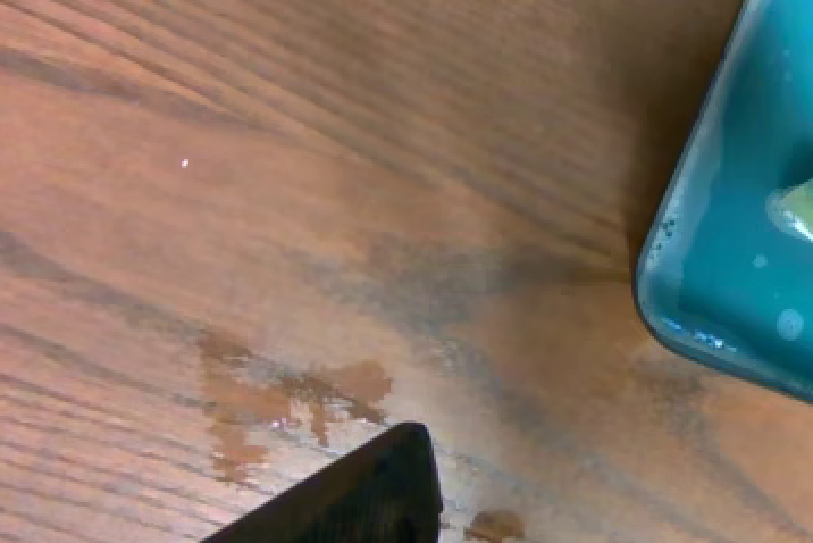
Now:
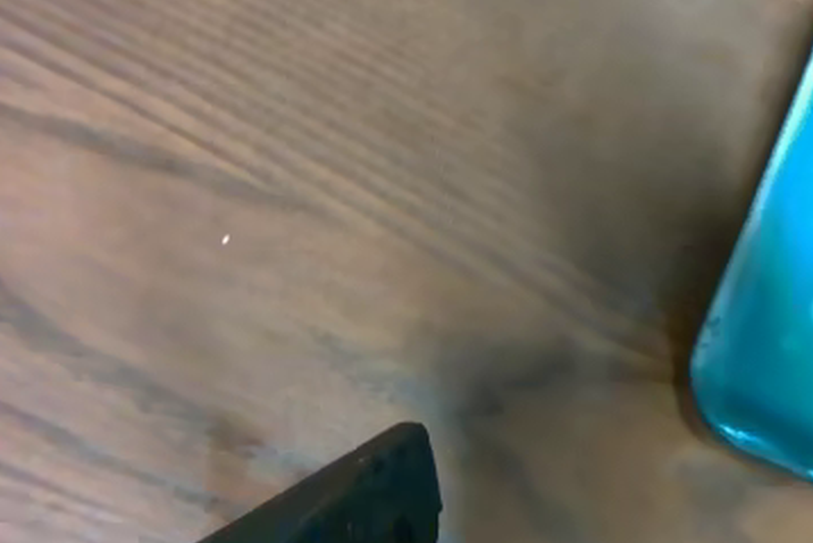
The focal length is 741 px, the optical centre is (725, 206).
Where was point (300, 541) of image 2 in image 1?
on the gripper
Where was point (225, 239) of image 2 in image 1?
[185, 162]
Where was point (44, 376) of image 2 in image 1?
[36, 300]
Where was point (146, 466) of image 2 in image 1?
[143, 377]
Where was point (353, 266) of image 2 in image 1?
[312, 184]
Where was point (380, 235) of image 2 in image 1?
[336, 151]
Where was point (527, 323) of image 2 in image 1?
[487, 231]
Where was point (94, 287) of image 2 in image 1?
[66, 215]
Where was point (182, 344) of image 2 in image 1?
[159, 265]
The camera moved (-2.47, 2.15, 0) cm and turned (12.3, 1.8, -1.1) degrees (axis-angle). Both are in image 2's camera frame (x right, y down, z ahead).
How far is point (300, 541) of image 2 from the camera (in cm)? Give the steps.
Same point in image 1: it moves with the camera, so can't triangulate
Depth by eye ≈ 6.6 cm
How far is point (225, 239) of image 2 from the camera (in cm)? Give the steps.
Same point in image 1: (185, 162)
Lens distortion: small
Corrected for the turn = (185, 162) rotated by (-12.3, -1.8, 1.1) degrees = (143, 312)
Parallax in x = 143 - 225 = -82 px
Pixels from centre = 143 - 725 = -582 px
Depth = (focal length × move right - pixels from centre × move ahead) / parallax = (741 × (-2.47) - (-582) × 0) / (-82) = (-1830.27 - 0) / (-82) = -1830.27 / (-82) = 22.3 cm
